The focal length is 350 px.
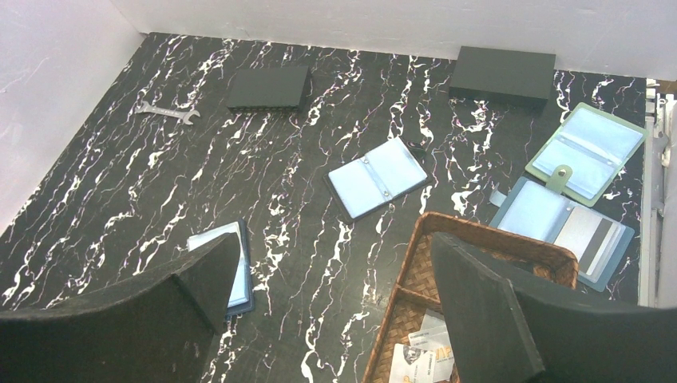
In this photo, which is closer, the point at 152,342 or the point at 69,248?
the point at 152,342

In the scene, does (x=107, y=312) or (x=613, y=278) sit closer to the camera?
(x=107, y=312)

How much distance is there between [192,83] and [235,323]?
0.553 metres

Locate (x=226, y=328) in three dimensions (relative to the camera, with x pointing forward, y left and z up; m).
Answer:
(0.529, 0.173, -0.205)

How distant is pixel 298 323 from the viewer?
0.509 meters

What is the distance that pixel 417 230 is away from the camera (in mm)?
452

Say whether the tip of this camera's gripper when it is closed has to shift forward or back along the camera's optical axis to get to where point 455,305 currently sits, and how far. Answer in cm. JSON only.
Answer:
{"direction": "back", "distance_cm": 3.1}

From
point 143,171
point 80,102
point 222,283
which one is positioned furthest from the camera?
point 80,102

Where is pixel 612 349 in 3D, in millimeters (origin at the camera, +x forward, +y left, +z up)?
(53, -42, -24)

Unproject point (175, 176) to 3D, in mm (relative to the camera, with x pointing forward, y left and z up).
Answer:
(681, 324, 36)

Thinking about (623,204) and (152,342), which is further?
(623,204)

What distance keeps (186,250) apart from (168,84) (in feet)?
1.407

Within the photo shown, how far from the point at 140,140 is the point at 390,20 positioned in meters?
0.575

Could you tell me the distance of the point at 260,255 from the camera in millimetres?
569

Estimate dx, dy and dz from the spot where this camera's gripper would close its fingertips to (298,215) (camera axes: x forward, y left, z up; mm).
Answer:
(437, 61, -16)

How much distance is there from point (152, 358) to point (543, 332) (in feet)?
0.280

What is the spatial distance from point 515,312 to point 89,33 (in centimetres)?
108.8

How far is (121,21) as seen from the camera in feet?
2.963

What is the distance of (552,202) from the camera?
495 millimetres

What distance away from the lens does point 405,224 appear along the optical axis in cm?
53.9

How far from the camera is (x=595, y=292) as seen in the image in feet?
1.453

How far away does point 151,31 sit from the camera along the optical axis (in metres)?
0.919

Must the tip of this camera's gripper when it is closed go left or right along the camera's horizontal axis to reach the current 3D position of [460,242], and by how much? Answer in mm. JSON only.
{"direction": "right", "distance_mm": 52}

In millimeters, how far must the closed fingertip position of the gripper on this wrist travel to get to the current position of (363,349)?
382

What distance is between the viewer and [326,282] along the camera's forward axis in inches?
20.73

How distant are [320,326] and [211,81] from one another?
587mm

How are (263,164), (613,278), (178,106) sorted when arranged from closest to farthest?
(613,278), (263,164), (178,106)
